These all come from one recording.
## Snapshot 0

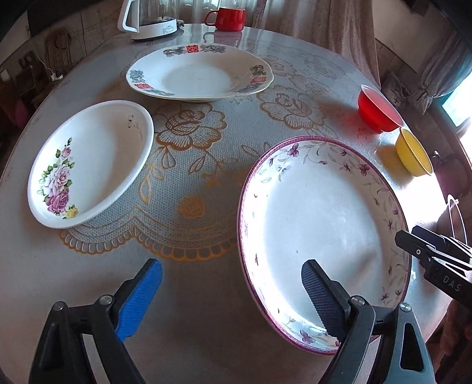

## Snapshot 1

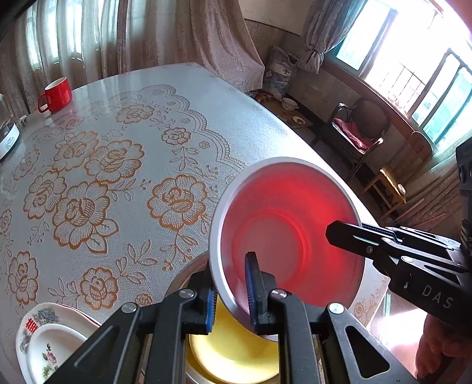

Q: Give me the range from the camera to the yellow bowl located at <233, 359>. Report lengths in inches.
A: 5.8 in.
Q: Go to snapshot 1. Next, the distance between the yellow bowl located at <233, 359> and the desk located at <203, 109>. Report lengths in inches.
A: 18.5 in.
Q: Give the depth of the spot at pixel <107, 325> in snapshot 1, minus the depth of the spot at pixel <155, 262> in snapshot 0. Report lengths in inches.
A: -2.2 in.
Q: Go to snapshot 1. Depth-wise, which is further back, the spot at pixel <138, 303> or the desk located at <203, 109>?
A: The desk located at <203, 109>.
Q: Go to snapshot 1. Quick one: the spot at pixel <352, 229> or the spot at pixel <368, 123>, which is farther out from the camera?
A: The spot at pixel <368, 123>.
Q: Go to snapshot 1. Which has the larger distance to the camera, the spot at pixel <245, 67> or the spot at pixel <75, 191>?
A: The spot at pixel <245, 67>.
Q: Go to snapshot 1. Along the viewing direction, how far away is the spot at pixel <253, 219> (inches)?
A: 5.9 in.
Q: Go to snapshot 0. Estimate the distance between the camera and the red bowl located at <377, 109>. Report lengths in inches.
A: 9.2 in.
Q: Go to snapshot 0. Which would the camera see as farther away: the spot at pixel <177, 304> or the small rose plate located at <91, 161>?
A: The small rose plate located at <91, 161>.
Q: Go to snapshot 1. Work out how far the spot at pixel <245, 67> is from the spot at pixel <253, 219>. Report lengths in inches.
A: 75.0 in.
